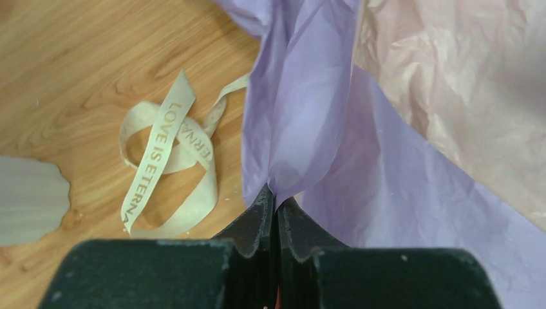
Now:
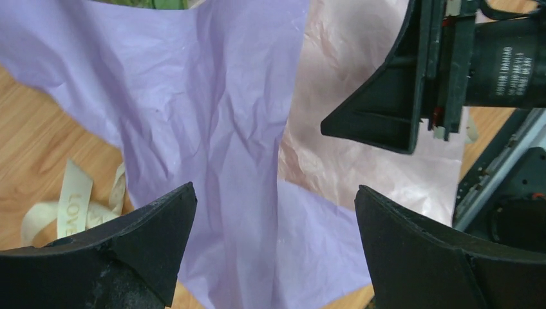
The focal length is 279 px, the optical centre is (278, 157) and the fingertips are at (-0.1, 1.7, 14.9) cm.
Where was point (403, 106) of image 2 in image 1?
out of view
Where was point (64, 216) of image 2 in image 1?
[160, 121]
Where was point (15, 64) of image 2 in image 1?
out of view
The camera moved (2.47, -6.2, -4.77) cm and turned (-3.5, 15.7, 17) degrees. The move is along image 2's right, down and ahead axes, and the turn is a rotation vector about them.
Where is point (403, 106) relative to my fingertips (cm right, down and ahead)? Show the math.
In image 1: out of view, so can't triangulate
Estimated depth ≈ 19.2 cm
Right of the camera = (x - centre x) × depth / focal length = (403 - 278) × 19.2 / 279 = 8.6 cm
Down from the camera = (y - centre y) × depth / focal length = (106 - 157) × 19.2 / 279 = -3.5 cm
Offset = (right, down, depth) - fingertips = (8.6, -3.5, 19.2) - (-0.1, 1.7, 14.9) = (8.7, -5.2, 4.3) cm
If I closed now, would that point be between the fingertips? no
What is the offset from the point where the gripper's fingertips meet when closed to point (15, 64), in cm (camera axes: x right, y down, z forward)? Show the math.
In image 1: out of view, so can't triangulate
Estimated depth ≈ 22.7 cm
Right of the camera ≈ -21.6 cm
Down from the camera ≈ -7.6 cm
Offset = (right, down, depth) - fingertips = (-21.6, -7.6, 22.7) - (-0.1, 1.7, 14.9) = (-21.5, -9.3, 7.8) cm
If I closed now, would that point be between the fingertips? no
